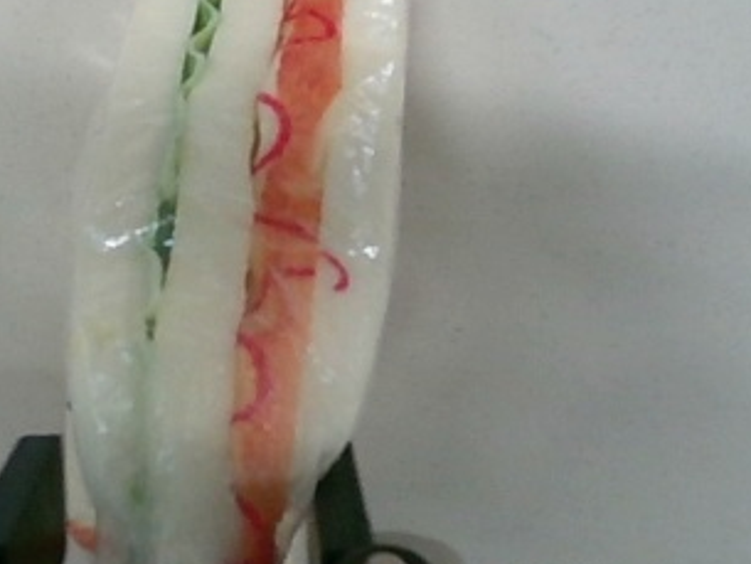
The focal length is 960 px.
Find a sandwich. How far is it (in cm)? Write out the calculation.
Pixel: (242, 242)
Opposite edges: (69, 308), (383, 329)
Apparent span = √((383 − 69)² + (329 − 308)²) = 315 px
Physical span ≈ 4.7 cm
Depth = focal length × physical span ÷ apparent span = 960 × 4.7 ÷ 315 = 14.3 cm
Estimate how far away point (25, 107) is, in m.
0.215
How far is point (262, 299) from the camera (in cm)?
13.7
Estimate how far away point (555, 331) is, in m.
0.225
